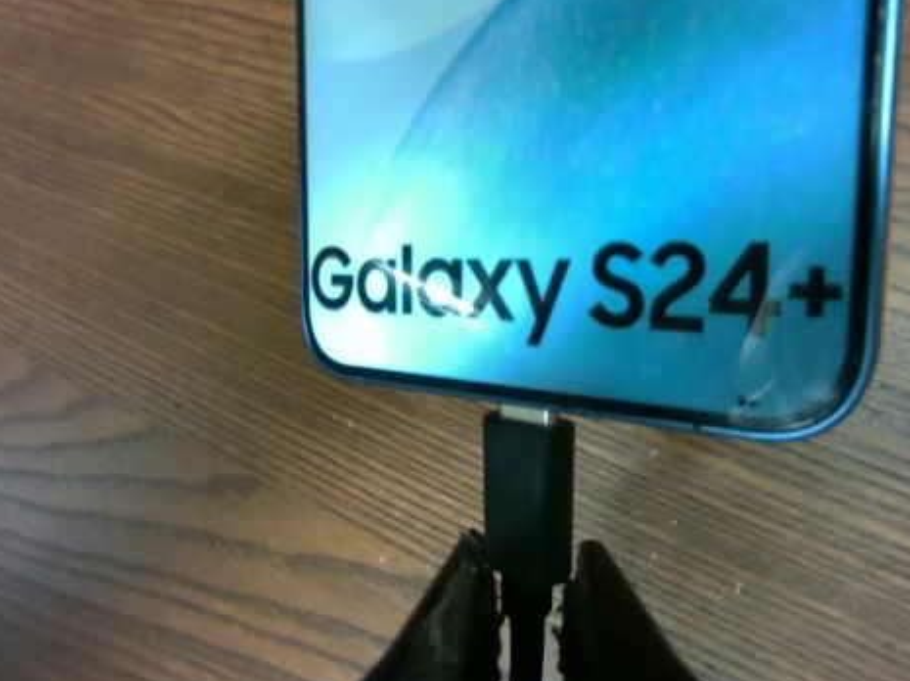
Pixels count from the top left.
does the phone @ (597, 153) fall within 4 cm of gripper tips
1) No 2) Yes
1)
